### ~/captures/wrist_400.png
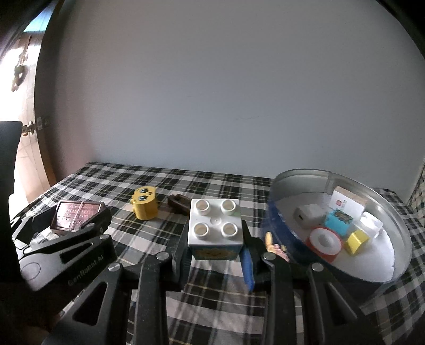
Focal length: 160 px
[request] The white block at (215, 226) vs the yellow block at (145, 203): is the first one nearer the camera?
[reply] yep
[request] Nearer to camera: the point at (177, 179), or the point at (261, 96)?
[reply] point at (261, 96)
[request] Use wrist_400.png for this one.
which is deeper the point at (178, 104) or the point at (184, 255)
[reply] point at (178, 104)
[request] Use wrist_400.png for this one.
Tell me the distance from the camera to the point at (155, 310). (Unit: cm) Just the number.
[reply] 4.2
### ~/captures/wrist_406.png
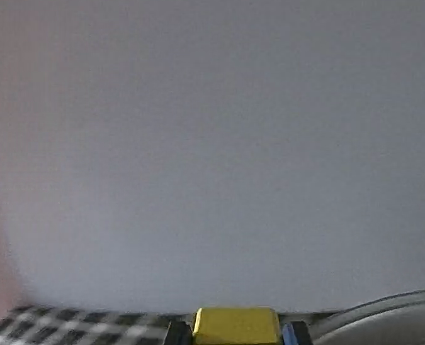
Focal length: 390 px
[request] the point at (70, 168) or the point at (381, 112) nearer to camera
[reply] point at (381, 112)
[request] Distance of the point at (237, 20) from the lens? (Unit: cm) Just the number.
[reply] 36.8
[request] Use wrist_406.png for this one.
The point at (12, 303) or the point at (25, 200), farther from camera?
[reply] point at (12, 303)
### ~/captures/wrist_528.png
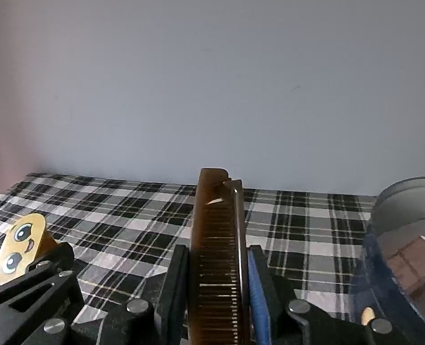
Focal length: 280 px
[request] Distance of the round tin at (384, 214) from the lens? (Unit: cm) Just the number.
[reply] 22.1
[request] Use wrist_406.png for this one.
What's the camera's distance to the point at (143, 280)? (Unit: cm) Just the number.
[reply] 50.9
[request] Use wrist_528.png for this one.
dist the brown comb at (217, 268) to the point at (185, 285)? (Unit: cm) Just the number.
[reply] 1.4
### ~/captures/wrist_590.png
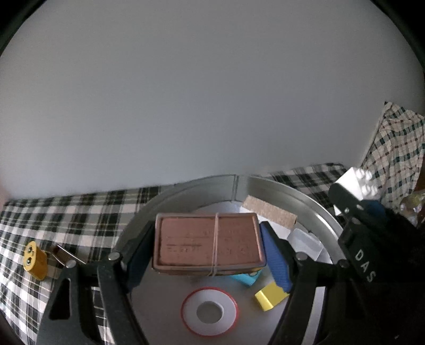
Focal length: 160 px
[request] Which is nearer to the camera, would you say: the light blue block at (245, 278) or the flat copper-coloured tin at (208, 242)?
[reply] flat copper-coloured tin
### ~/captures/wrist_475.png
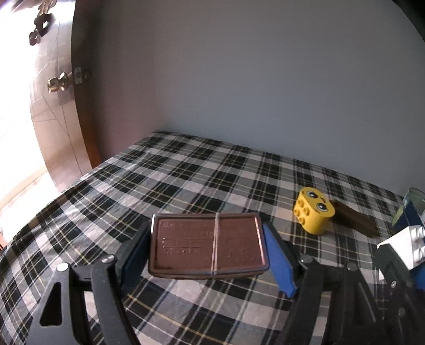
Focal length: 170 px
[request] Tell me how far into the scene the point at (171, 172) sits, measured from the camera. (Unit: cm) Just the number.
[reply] 28.6
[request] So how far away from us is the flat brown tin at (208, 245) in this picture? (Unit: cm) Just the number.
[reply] 9.7
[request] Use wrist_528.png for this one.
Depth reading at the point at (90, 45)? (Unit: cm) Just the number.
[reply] 37.5
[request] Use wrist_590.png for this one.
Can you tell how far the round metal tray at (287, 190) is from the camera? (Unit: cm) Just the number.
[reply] 21.2
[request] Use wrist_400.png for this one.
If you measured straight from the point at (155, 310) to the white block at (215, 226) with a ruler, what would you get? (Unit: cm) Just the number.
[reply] 5.8
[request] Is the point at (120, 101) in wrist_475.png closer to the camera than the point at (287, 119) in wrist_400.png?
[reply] nope
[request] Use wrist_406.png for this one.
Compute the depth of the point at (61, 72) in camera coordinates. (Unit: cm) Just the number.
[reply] 48.5
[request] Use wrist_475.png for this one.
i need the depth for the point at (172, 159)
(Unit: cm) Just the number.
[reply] 32.7
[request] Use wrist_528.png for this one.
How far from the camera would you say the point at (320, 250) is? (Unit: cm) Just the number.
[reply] 25.3
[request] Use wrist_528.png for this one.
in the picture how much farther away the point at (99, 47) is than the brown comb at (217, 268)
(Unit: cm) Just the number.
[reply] 26.5
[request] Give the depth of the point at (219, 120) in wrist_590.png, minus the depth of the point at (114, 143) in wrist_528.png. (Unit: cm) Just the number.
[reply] -16.9
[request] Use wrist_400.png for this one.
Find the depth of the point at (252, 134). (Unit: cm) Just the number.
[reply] 35.7
